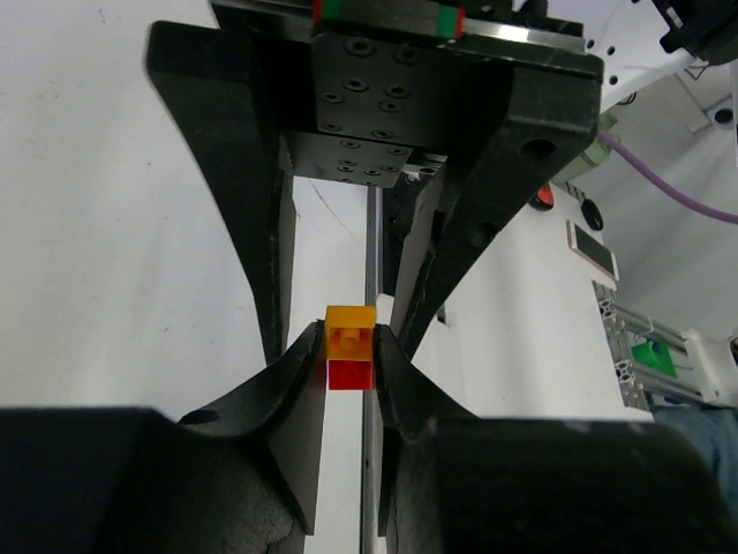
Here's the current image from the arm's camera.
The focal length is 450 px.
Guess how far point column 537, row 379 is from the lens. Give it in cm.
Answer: 64.3 centimetres.
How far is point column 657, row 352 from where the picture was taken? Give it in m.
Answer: 0.860 metres.
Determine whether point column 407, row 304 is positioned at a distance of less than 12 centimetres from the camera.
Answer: Nope.
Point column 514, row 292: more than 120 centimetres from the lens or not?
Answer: Nope.
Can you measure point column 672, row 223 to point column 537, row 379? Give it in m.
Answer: 0.810 metres.
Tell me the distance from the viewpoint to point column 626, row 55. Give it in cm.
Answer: 34.4 centimetres.
